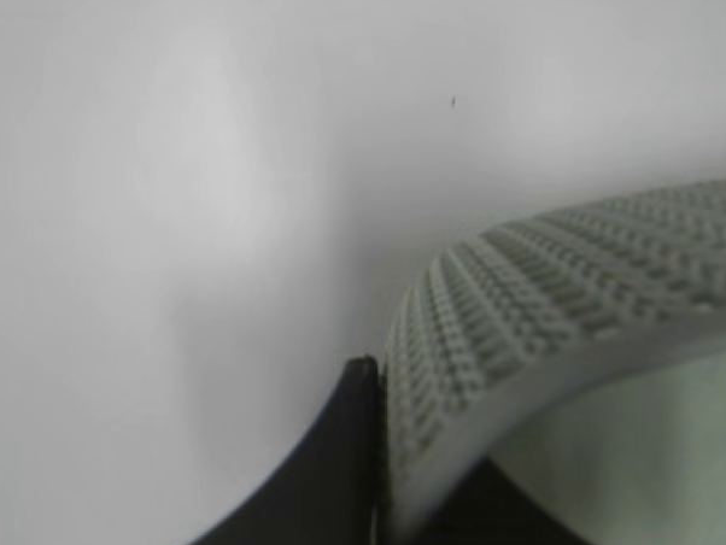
For the spot at (302, 534) and the spot at (407, 74), which is farther from the camera? -> the spot at (407, 74)
Where along the depth axis is the spot at (267, 287), counting from the camera? -> 198 mm
What's the z-distance of the spot at (316, 123) from the camera? -> 188 mm
what depth is the spot at (30, 28) at -> 177 mm
What distance is the spot at (567, 176) from the camera at? -> 196 mm
For this image, determine the depth of the spot at (633, 400). -> 191 mm
